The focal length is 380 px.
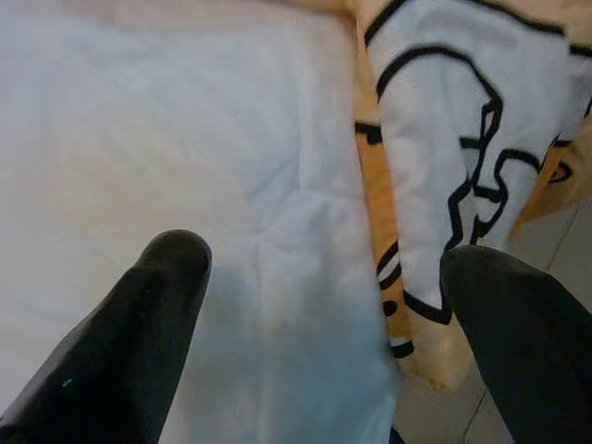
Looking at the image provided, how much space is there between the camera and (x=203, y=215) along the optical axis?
0.507ft

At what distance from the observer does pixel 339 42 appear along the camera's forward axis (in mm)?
188

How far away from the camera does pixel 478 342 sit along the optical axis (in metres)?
0.09

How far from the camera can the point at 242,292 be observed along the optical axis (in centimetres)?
15.1

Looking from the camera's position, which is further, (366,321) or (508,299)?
(366,321)

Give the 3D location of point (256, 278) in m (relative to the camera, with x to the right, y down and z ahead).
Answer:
(-0.017, 0.023, 0.154)

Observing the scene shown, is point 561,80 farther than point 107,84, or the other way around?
point 561,80

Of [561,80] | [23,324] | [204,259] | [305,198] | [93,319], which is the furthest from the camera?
[561,80]

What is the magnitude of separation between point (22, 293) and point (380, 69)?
171 millimetres

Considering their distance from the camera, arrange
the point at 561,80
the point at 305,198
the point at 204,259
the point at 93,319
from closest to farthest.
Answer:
1. the point at 93,319
2. the point at 204,259
3. the point at 305,198
4. the point at 561,80

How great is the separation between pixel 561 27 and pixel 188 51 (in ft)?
0.71

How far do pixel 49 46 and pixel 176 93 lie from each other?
71mm

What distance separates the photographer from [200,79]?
178mm

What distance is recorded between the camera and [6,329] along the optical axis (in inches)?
5.05

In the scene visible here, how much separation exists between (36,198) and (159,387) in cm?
11.7

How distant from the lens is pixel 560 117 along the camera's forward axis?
24.1cm

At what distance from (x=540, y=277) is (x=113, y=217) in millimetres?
143

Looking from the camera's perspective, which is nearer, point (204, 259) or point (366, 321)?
point (204, 259)

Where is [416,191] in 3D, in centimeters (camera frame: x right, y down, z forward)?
(5.4, -1.4, 17.3)

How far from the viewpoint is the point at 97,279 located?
0.14 meters

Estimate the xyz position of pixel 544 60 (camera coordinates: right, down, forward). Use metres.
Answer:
(0.144, -0.095, 0.218)

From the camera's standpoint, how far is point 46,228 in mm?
144

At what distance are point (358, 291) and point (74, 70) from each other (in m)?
0.17
